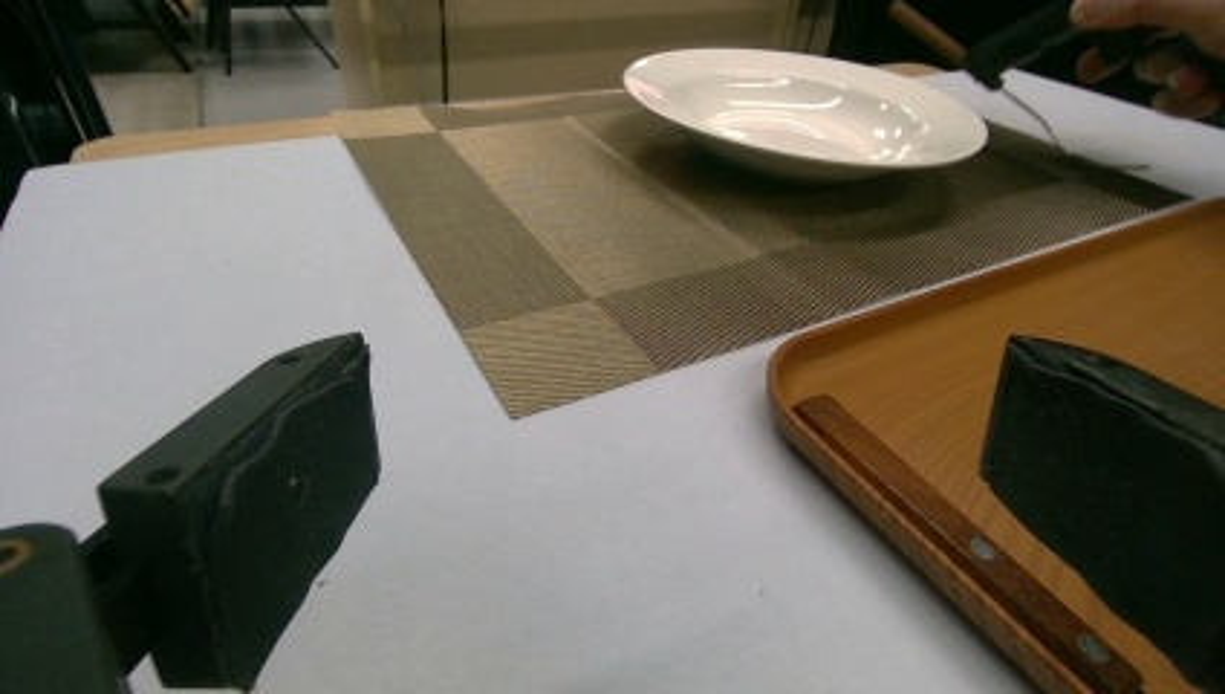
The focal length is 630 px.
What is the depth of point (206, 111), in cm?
227.8
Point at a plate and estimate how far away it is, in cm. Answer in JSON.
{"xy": [801, 108], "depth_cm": 43.6}
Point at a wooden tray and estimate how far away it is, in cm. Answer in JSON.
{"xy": [1015, 305], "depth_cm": 26.6}
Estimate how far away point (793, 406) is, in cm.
19.1
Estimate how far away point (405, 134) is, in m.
0.38
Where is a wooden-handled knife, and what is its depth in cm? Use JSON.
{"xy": [957, 539], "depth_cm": 15.5}
